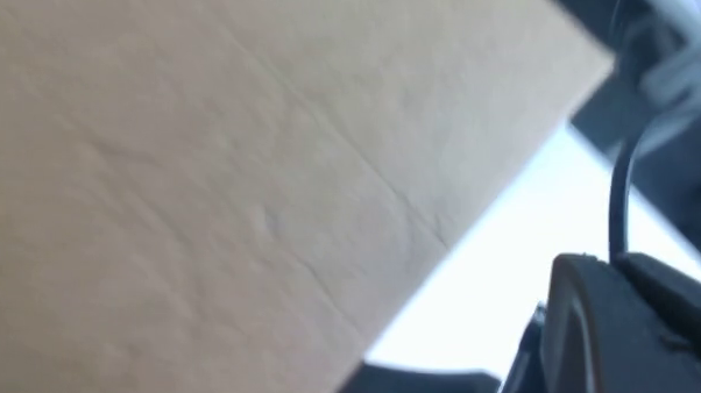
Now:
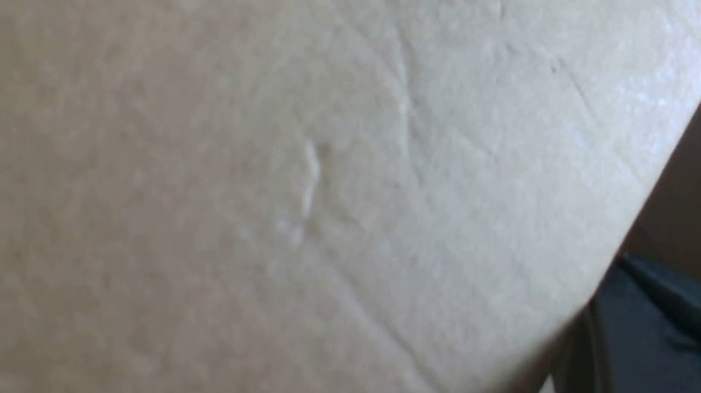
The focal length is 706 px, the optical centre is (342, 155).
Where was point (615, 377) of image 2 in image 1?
on the gripper
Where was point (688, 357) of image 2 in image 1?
on the gripper
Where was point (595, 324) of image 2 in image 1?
on the gripper
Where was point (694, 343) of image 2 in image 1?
on the gripper
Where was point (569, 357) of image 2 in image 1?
on the gripper
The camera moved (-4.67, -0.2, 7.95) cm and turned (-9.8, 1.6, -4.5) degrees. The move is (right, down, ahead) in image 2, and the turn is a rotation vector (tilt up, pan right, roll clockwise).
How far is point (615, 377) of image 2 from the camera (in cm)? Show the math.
Match in image 1: it moves with the camera, so can't triangulate
Depth ≈ 7.8 cm
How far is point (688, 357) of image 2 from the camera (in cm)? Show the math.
Match in image 1: it moves with the camera, so can't triangulate
Depth ≈ 8.3 cm
